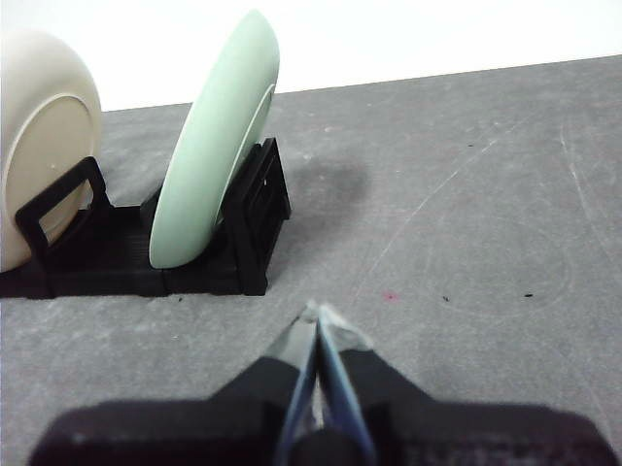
Distance between end-effector fingertips and the cream-white plate near (44, 136)?
About 29.7 cm
In a straight line, how far is the pale green plate near (209, 156) from the fingertips?
About 14.1 cm
